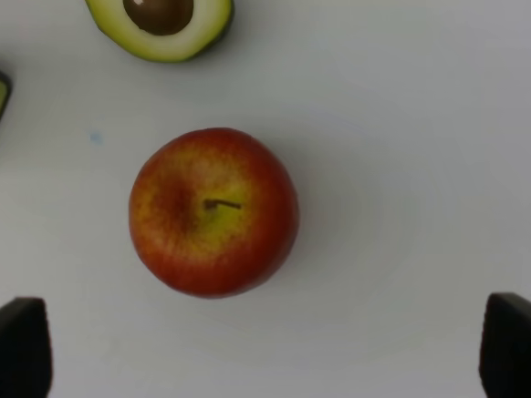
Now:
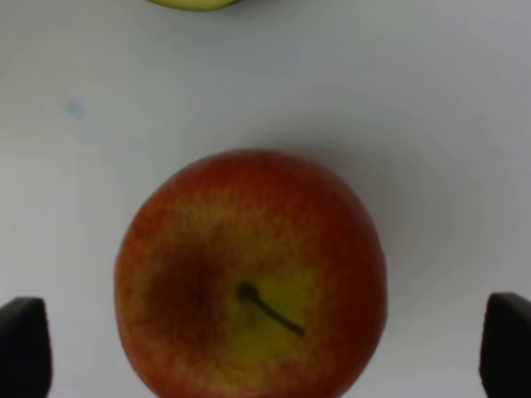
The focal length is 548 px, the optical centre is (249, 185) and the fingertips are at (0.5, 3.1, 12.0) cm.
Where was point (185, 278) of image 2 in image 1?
[172, 194]
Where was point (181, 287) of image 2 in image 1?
[169, 199]
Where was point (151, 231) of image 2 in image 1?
[151, 171]
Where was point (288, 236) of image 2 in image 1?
[230, 164]
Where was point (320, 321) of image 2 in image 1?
[252, 209]
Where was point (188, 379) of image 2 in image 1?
[176, 251]
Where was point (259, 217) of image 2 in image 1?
[212, 154]
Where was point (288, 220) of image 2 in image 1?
[230, 155]
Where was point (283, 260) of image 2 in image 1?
[228, 179]
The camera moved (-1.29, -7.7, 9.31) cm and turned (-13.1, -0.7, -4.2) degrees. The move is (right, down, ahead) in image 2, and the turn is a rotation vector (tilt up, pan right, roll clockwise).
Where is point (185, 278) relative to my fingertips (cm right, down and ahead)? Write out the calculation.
Same point in image 1: (172, 194)
Lens distortion: small
With the camera's turn undone = (172, 194) rotated by (13.1, 0.7, 4.2) degrees = (181, 62)
Parallax in y = 62 - 278 = -216 px
Pixels from centre = 62 - 185 = -123 px
Depth = (focal length * move down - pixels from centre * move ahead) / parallax = (548 * (-7.7) - (-123) * 9.31) / (-216) = (-4219.6 - (-1145.13)) / (-216) = -3074.47 / (-216) = 14.2 cm
Right of the camera = (x - centre x) * depth / focal length = (185 - 249) * 14.2 / 548 = -1.7 cm
Down from the camera = (y - centre y) * depth / focal length = (278 - 185) * 14.2 / 548 = 2.4 cm
From the fingertips = (right, down, depth) - fingertips = (-1.7, 2.4, 14.2) - (0.5, 3.1, 12.0) = (-2.2, -0.7, 2.2) cm
Would the fingertips close on that exact spot? no
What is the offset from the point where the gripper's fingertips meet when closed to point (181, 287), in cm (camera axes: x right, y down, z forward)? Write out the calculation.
Same point in image 1: (169, 199)
Lens distortion: small
With the camera's turn undone = (169, 199) rotated by (13.1, 0.7, 4.2) degrees = (178, 66)
Parallax in y = 66 - 287 = -221 px
Pixels from centre = 66 - 185 = -119 px
Depth = (focal length * move down - pixels from centre * move ahead) / parallax = (548 * (-7.7) - (-119) * 9.31) / (-221) = (-4219.6 - (-1107.89)) / (-221) = -3111.71 / (-221) = 14.1 cm
Right of the camera = (x - centre x) * depth / focal length = (181 - 249) * 14.1 / 548 = -1.7 cm
Down from the camera = (y - centre y) * depth / focal length = (287 - 185) * 14.1 / 548 = 2.6 cm
From the fingertips = (right, down, depth) - fingertips = (-1.7, 2.6, 14.1) - (0.5, 3.1, 12.0) = (-2.2, -0.5, 2.1) cm
Would the fingertips close on that exact spot? no
